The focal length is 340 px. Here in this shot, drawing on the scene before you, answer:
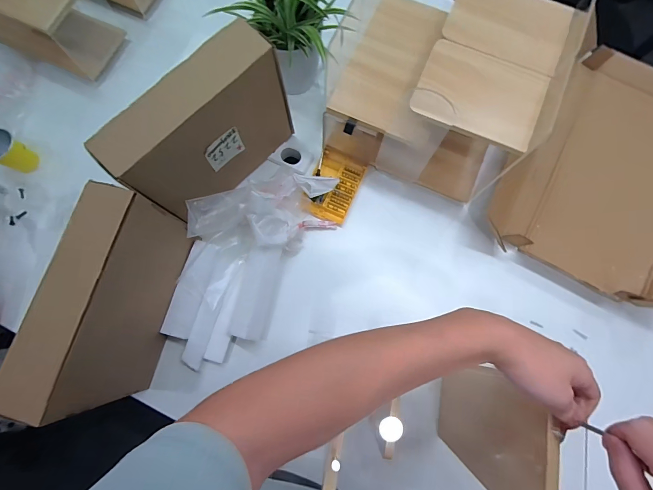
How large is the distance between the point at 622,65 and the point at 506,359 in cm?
91.5

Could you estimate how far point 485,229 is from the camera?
751mm

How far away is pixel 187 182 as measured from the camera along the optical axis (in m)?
0.66

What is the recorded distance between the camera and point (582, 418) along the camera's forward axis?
328mm

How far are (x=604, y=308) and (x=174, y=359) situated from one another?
91.0 cm

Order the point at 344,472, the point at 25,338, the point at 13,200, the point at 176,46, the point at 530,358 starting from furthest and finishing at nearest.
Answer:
the point at 176,46 > the point at 13,200 > the point at 344,472 > the point at 25,338 > the point at 530,358

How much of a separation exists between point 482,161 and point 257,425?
2.440ft

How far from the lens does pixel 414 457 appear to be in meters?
0.68

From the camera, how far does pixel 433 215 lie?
0.77 metres

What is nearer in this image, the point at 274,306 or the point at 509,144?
the point at 509,144

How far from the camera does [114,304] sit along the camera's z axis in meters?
0.53

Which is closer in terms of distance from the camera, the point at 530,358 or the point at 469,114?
the point at 530,358

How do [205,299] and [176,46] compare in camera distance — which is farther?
[176,46]

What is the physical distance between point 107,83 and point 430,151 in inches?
32.19

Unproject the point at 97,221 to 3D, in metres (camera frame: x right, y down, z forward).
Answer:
(-0.307, -0.031, 0.449)

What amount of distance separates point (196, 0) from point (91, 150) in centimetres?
68.6

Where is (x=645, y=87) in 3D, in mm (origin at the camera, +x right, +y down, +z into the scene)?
(770, -381, 809)

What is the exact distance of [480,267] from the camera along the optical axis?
0.74 metres

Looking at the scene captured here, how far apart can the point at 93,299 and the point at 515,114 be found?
69.8 centimetres

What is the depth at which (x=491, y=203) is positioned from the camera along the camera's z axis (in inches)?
29.53

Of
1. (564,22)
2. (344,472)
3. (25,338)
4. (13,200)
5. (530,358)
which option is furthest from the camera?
(13,200)

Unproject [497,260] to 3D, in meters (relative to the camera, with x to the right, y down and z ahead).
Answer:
(0.377, 0.034, 0.738)

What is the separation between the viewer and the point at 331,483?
34.0cm
